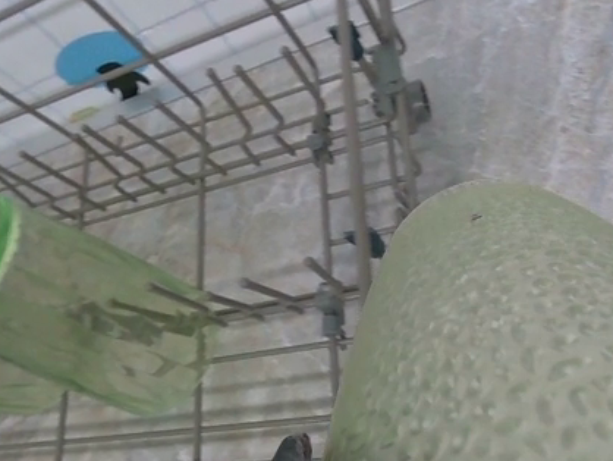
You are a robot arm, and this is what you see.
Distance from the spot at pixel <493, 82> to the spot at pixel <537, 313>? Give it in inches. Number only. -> 13
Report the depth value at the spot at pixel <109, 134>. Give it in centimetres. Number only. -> 52
